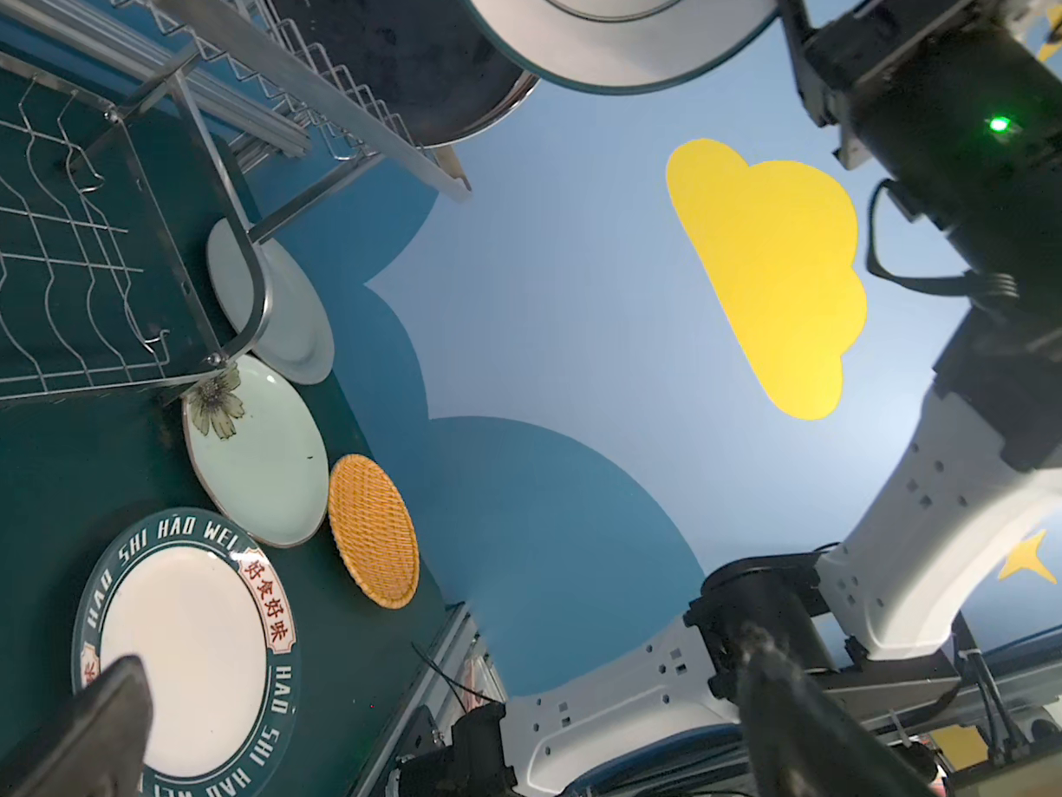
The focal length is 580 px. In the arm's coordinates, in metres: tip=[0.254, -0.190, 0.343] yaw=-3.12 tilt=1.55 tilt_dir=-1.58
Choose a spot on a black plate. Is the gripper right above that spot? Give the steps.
Black plate: at (374, 1)
Going straight down, the gripper lands: below the picture
Offset right in the picture ≈ -0.096 m
Offset up in the picture ≈ 0.362 m
Picture right, in the arm's axes = (cos(yaw), sin(yaw)) = (cos(-3.12), sin(-3.12)) = (-1.000, -0.022)
Picture up, in the arm's axes = (-sin(yaw), cos(yaw)) = (0.022, -1.000)
Move = offset right × picture right + offset up × picture up = -0.096 × (-1.000, -0.022) + 0.362 × (0.022, -1.000) = (0.104, -0.360) m
Target = tip + move = (0.254, -0.190) + (0.104, -0.360) = (0.358, -0.550) m
Distance to move = √(0.104² + (-0.360)²) = 0.375 m
Lined up (within 0.02 m)? 0.375 ≥ 0.02, so no
